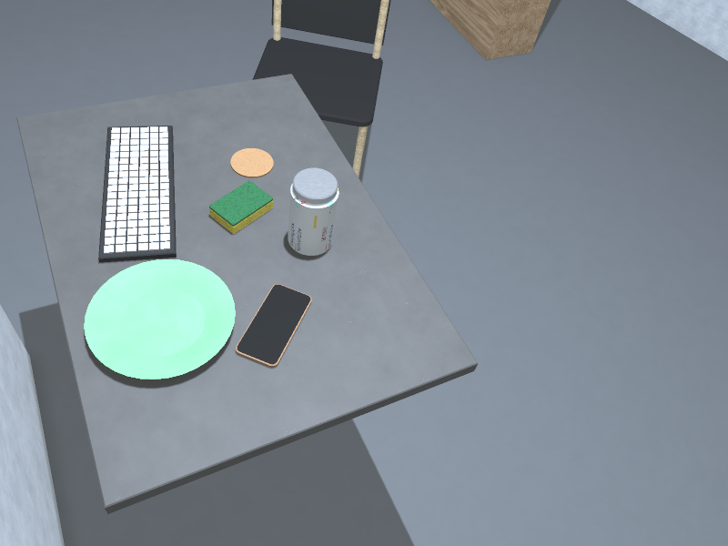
Measure the keyboard at (138, 195) to the phone at (274, 326), straight line.
A) 39 cm
B) 68 cm
A) 39 cm
Estimate how far from the lens the jar at (312, 211) is.
A) 106 cm
B) 64 cm
C) 291 cm
D) 175 cm
A) 106 cm
What's the distance from my viewpoint to the plate at (159, 318)?
A) 55 cm
B) 102 cm
C) 30 cm
B) 102 cm
Is the surface at (453, 242) more in the foreground than the surface at (114, 164)?
A) No
B) Yes
A) No
what depth is the surface at (96, 333) at
A) 250 cm
B) 98 cm
C) 156 cm
B) 98 cm
Depth to the keyboard at (138, 195), please.
A) 118 cm
B) 61 cm
C) 226 cm
A) 118 cm
Camera distance of the phone at (274, 326)?
A) 40 cm
B) 64 cm
C) 104 cm
D) 168 cm
C) 104 cm
between the surface at (46, 447) and the surface at (122, 221) which is further from camera
A) the surface at (122, 221)
B) the surface at (46, 447)
B) the surface at (46, 447)
